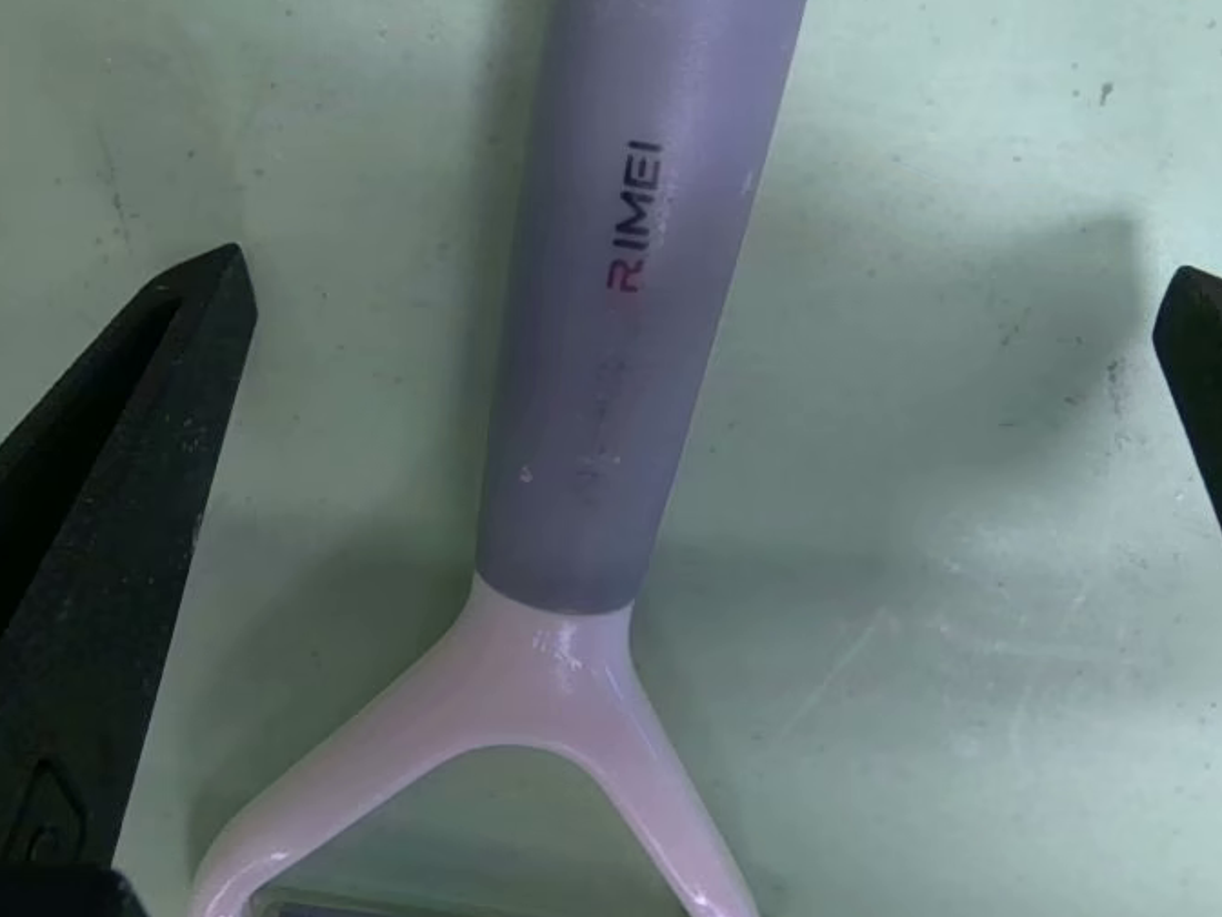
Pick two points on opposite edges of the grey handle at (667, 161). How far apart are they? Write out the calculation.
Actual size ≈ 1.9 cm
Edges: (533, 138), (757, 177)
Size in the image = √((757 − 533)² + (177 − 138)²) = 227 px
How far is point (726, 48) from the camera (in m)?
0.095
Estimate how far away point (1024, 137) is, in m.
0.118
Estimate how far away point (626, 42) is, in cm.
9.5
